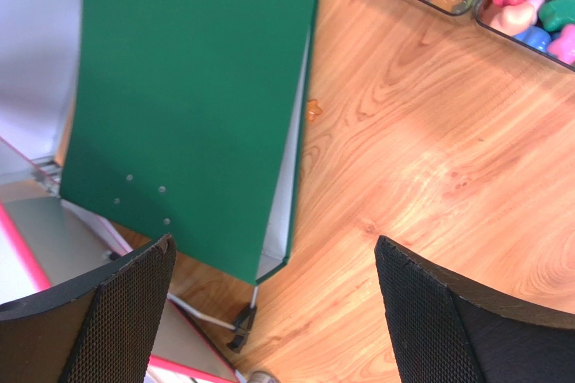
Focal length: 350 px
Query: How far to go forward till I'm level with the green binder? In centimeters, please. No need to be exact. Return JSON.
Result: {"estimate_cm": 20}
Query: From the wrist camera, does the green binder show up left or right of the gripper? Return JSON.
Result: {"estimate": "left"}
